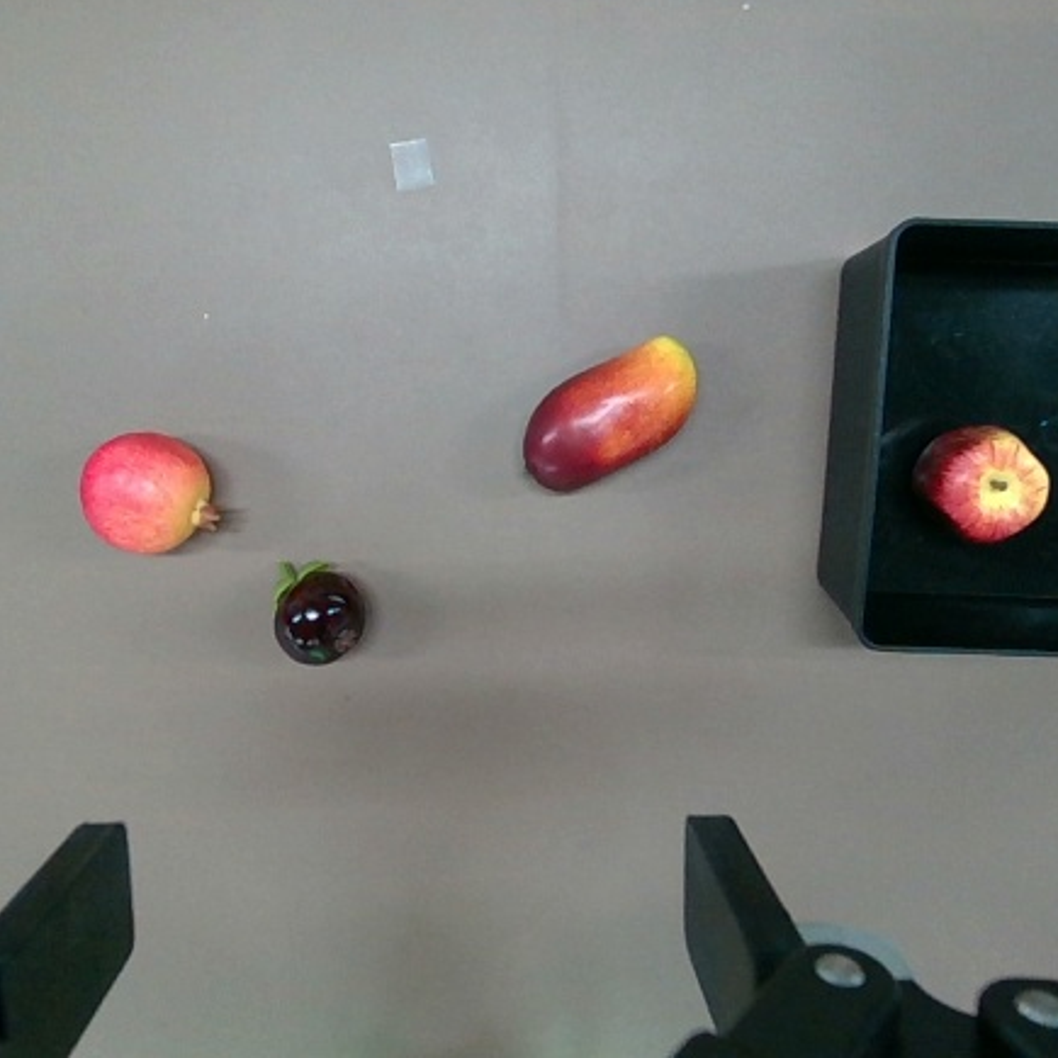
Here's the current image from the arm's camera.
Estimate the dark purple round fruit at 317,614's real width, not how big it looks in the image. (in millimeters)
Close to 57 millimeters.

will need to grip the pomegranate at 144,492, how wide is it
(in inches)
Maybe 3.1 inches.

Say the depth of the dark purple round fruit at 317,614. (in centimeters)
That's 58.7 centimeters.

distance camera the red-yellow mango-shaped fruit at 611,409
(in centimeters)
The depth is 56.3 centimeters.

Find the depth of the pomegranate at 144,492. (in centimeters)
About 56.9 centimeters from the camera.

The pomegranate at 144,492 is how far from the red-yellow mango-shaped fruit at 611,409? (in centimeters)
Somewhere around 28.5 centimeters.

